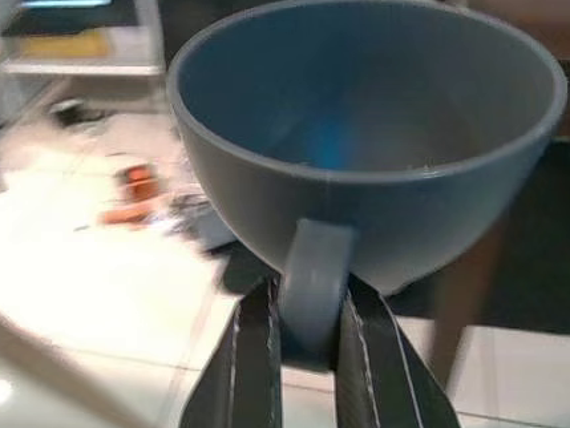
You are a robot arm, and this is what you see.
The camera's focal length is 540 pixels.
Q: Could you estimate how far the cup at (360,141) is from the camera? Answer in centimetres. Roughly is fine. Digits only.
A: 18
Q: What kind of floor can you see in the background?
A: A pale tiled floor
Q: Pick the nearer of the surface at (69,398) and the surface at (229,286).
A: surface at (69,398)
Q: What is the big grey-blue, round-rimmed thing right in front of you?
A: A cup
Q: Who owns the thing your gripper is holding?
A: I can't tell from the photo
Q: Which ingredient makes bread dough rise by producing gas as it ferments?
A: Yeast
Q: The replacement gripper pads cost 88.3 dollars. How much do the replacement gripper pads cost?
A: 88.3 dollars
